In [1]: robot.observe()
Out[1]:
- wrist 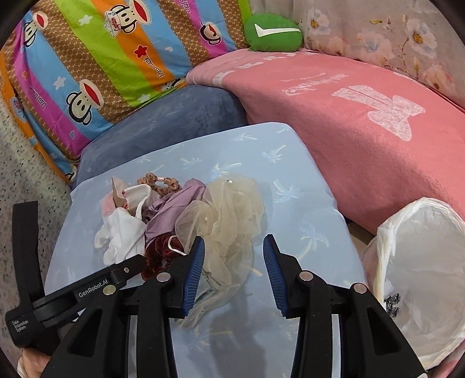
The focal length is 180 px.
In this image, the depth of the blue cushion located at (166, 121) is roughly 61.0 centimetres.
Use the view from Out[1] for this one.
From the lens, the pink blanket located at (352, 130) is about 28.7 centimetres away.
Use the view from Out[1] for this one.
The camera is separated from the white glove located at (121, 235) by 21.0 centimetres.
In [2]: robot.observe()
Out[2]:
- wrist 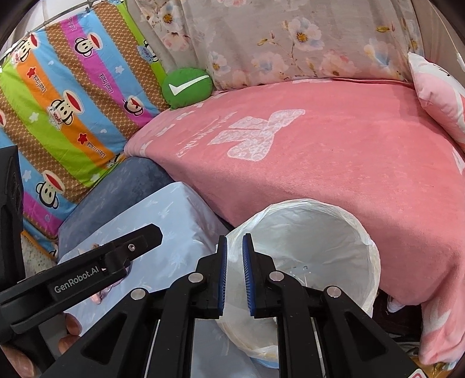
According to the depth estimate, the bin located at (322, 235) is 31.2 centimetres from the camera.
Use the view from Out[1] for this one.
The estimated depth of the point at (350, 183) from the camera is 34.6 centimetres.
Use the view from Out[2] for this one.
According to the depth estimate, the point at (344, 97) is 47.8 centimetres from the camera.
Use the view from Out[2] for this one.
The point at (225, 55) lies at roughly 86.9 centimetres from the camera.
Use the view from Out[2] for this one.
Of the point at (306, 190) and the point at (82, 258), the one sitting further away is the point at (306, 190).
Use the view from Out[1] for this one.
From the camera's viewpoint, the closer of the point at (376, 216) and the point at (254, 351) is the point at (254, 351).
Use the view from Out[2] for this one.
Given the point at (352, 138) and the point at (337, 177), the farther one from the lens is the point at (352, 138).
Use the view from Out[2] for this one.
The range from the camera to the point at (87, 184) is 87.2 centimetres.
